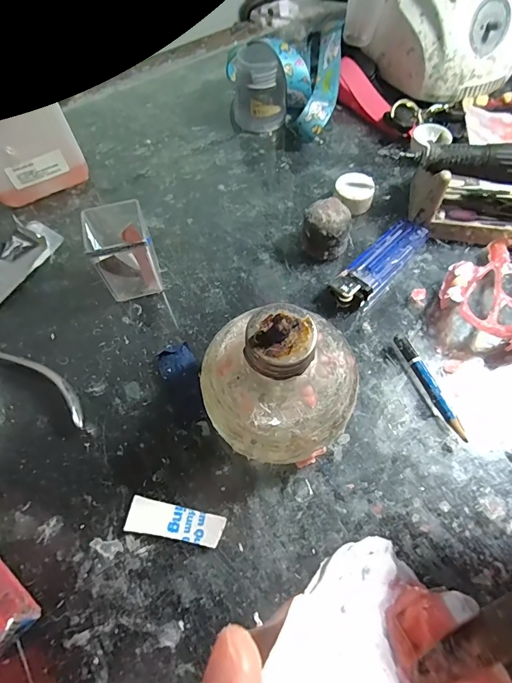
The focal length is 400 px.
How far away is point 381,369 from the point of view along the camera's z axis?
235 millimetres

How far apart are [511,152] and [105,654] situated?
0.341 metres

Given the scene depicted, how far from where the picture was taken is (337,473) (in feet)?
0.683

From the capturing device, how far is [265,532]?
19.5 centimetres

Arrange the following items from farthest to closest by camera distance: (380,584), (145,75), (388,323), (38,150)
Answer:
(145,75), (38,150), (388,323), (380,584)

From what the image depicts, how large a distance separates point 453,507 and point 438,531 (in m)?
0.014

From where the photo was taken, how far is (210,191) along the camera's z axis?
0.313 metres

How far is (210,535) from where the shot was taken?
0.631ft

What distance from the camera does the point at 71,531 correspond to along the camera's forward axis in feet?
0.651

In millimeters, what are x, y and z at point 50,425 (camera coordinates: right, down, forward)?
(-115, 47, 226)

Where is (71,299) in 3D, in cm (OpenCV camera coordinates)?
(-12.2, -2.8, 26.8)

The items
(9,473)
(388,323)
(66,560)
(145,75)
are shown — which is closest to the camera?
(66,560)

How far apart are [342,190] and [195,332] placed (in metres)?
0.147

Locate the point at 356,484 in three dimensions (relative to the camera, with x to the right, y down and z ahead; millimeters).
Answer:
(51, 72, 205)

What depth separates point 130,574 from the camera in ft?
0.616

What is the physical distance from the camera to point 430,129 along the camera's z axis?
31.8 cm

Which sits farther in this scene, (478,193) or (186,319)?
(478,193)

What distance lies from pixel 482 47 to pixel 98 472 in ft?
1.374

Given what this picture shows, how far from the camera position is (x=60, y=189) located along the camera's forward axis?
0.312 metres

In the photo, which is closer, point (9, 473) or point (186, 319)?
point (9, 473)

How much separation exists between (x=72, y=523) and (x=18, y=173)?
9.50 inches

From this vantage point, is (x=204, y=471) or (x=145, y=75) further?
(x=145, y=75)

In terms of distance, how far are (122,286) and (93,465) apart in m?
0.115
